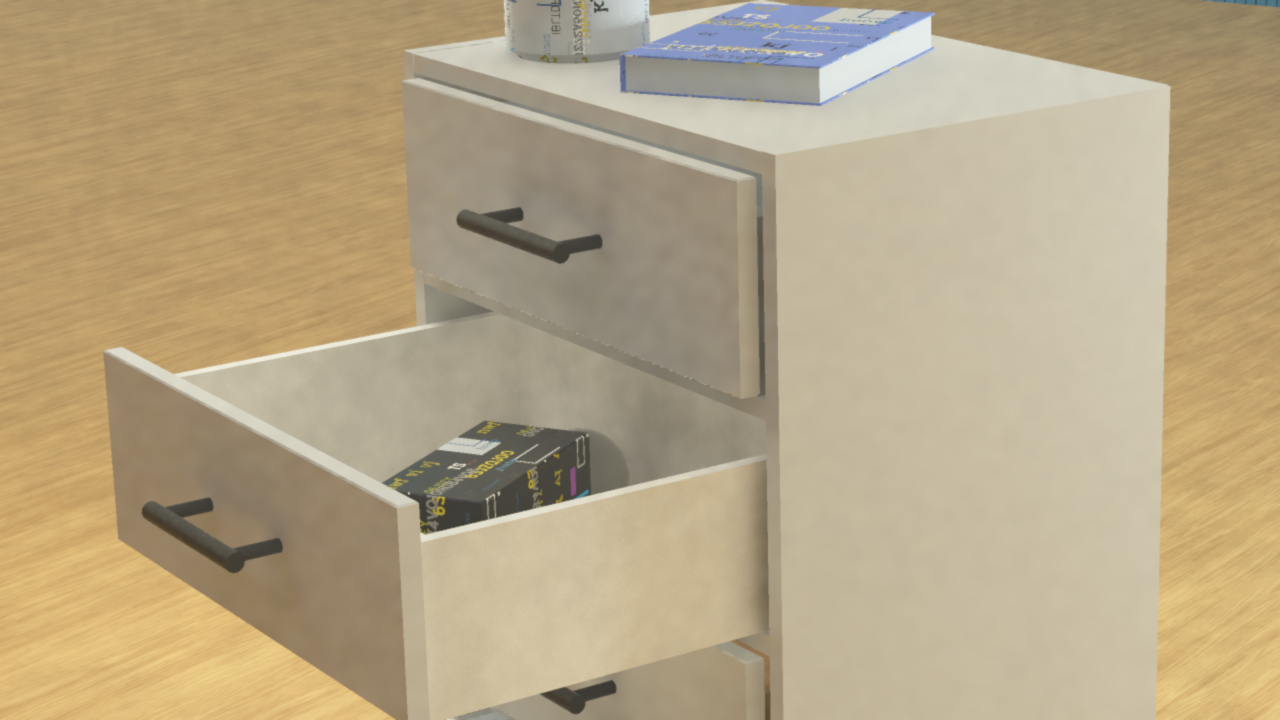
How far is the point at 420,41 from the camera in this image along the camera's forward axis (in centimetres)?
479.5

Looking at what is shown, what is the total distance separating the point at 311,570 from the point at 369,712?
0.67 meters

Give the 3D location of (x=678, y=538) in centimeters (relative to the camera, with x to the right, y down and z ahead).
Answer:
(2.0, 9.1, 152.8)

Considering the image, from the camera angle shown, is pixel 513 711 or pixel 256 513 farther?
pixel 513 711

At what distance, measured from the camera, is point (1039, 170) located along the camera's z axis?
1583mm

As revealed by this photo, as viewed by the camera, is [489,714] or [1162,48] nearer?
[489,714]

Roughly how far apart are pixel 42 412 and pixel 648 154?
1.48 meters

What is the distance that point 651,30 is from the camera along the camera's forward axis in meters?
1.83

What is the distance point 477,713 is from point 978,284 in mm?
500

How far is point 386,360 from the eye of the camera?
5.894 ft

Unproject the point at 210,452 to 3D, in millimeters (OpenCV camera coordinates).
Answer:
(-229, 49, 1601)

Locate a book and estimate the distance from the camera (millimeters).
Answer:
(777,54), 1630 millimeters

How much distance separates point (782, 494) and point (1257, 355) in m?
1.55

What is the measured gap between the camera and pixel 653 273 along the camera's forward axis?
62.06 inches

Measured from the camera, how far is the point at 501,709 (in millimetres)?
1807

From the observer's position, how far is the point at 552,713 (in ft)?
5.75

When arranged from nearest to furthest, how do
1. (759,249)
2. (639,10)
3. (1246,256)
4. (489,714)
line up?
1. (759,249)
2. (639,10)
3. (489,714)
4. (1246,256)

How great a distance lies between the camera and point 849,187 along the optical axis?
1515 mm
